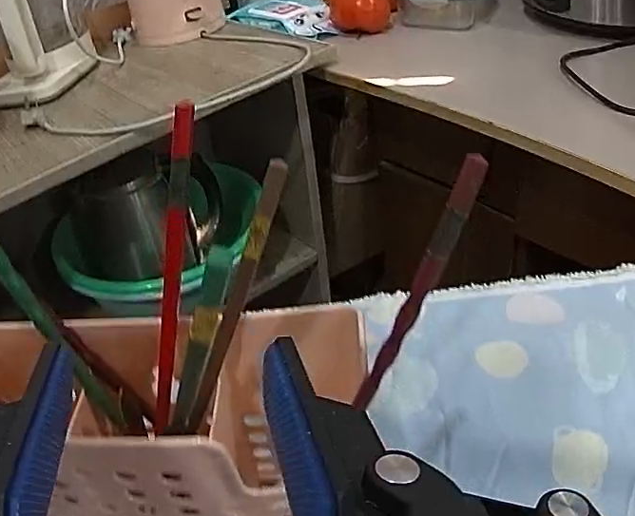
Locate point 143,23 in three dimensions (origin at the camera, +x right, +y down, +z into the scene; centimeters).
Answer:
(-26.1, -36.8, 84.1)

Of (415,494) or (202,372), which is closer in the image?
(415,494)

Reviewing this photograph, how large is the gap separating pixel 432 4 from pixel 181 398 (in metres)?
0.74

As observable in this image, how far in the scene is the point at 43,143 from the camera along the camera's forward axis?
62.6cm

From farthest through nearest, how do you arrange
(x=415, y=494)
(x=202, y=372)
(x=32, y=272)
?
(x=32, y=272)
(x=202, y=372)
(x=415, y=494)

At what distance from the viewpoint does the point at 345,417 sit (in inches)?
3.83

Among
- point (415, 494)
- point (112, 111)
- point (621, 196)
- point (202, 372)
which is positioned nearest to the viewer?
point (415, 494)

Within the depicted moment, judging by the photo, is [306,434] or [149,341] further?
[149,341]

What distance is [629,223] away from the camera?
1.938 feet

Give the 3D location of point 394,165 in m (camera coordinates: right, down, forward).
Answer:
(0.127, -0.146, 0.949)

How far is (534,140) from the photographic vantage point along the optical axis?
0.56 meters

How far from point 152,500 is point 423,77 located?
1.998ft

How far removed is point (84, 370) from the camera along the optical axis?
249 mm

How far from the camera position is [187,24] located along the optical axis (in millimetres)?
839

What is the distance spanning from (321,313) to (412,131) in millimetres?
683

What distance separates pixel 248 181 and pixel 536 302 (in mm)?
611

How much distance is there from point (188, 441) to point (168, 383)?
0.05m

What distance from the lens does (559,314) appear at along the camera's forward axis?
39.8 cm

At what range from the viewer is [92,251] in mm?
868

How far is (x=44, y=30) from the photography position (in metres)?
0.72

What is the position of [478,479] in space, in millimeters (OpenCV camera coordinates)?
(98, 125, 315)

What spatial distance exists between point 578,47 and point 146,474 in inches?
30.57

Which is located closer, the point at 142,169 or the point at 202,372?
the point at 202,372
